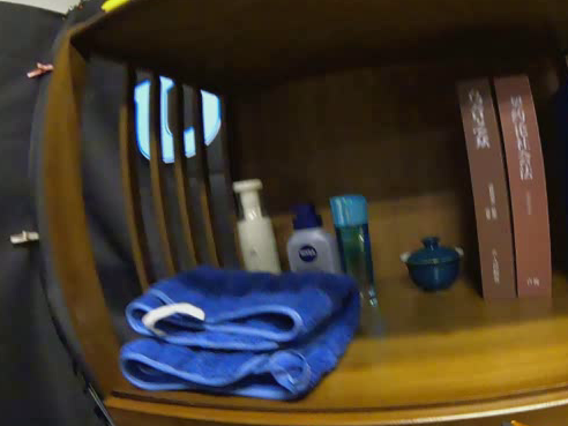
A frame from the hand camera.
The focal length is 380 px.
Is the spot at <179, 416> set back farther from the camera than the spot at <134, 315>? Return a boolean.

False

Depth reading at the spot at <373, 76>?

Around 53 centimeters

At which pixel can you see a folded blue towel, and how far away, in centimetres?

<238, 330>, 27 centimeters

